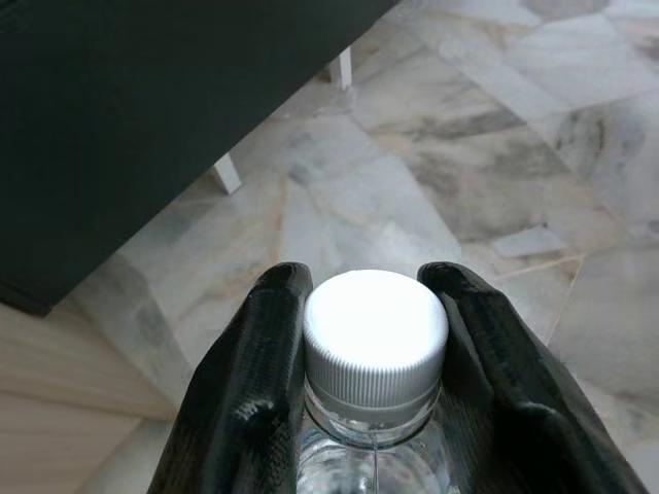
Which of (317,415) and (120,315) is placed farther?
(120,315)

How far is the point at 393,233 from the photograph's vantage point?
2.869 feet

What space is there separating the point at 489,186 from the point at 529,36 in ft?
1.702

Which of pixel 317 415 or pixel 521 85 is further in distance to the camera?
pixel 521 85

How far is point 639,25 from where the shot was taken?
1109 millimetres

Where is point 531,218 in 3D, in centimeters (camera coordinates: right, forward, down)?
(42.1, 87.2, -4.7)

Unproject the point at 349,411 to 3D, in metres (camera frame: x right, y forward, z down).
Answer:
(0.003, 0.073, 0.030)

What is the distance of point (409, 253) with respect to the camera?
0.850 metres

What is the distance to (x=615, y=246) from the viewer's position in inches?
33.02

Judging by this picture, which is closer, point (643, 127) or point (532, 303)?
point (532, 303)

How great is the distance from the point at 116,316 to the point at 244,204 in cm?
34.6

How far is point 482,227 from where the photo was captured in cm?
86.7

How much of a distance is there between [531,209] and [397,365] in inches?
36.10

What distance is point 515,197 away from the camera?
2.940 ft

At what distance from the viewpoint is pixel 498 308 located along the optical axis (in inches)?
2.74

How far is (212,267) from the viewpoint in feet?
2.826

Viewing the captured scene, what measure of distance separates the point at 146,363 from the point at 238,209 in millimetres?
363

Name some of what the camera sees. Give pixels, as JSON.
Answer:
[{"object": "clear plastic bottle", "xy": [375, 330]}]
